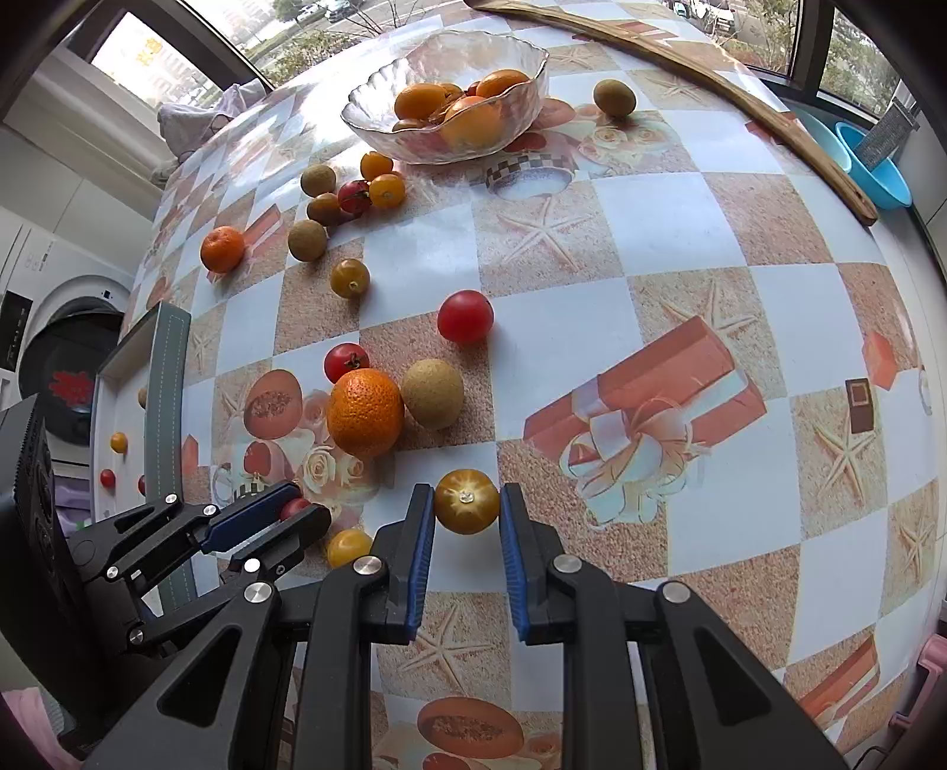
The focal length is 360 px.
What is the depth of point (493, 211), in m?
0.170
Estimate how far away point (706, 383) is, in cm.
12.4
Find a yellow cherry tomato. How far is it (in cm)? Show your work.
Pixel: (465, 496)
Edge pixels: (466, 469), (466, 533)
Apparent size = 533 - 469 = 64 px
True size ≈ 2.2 cm
Depth = focal length · true size / apparent size = 360 · 2.2 / 64 = 12.4 cm
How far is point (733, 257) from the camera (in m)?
0.126
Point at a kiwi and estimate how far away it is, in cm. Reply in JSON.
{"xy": [307, 238], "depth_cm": 18.7}
